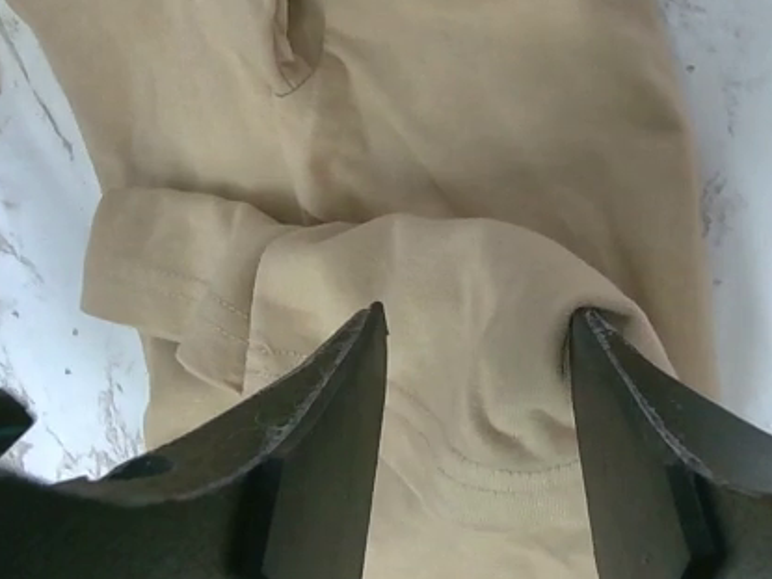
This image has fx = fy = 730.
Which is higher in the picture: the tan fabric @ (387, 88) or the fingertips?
The tan fabric @ (387, 88) is higher in the picture.

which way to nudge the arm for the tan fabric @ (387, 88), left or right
Easy: left.

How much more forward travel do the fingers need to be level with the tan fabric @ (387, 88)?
About 4 in.

